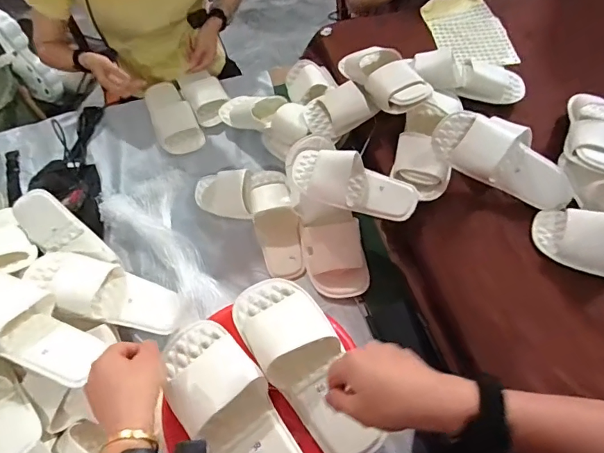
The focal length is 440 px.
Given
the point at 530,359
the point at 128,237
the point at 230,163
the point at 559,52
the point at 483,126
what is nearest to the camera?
the point at 530,359

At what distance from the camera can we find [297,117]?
0.889 meters

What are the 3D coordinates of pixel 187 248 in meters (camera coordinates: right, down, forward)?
(-0.220, 0.042, 0.841)

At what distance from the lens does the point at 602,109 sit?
823 millimetres

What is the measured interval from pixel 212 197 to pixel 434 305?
19.16 inches

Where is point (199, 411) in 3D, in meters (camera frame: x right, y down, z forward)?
(-0.111, 0.201, 0.475)

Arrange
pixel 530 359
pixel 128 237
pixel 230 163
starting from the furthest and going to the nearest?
pixel 230 163, pixel 128 237, pixel 530 359

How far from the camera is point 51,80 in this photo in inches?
51.69

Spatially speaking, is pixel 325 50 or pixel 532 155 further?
pixel 325 50

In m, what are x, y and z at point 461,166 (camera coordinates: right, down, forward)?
(0.289, -0.109, 0.792)

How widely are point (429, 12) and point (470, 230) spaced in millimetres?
595

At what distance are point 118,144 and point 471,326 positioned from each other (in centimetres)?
84.2

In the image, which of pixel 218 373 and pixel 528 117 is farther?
pixel 528 117

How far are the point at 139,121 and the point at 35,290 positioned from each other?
0.482 meters

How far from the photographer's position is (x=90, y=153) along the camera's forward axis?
3.261ft

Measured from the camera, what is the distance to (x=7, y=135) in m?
1.053

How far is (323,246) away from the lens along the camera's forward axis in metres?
0.824

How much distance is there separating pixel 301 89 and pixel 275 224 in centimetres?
31.3

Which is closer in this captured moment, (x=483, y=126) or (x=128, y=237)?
(x=483, y=126)

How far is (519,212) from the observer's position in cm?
79.4

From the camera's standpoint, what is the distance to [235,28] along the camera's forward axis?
203.2 cm

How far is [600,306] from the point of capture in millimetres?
703

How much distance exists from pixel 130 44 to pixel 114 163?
39.5cm
